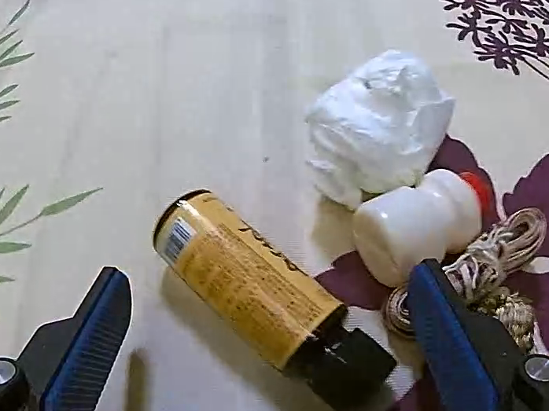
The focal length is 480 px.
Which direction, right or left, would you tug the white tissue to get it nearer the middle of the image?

Left

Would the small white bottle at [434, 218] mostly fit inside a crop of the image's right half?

Yes

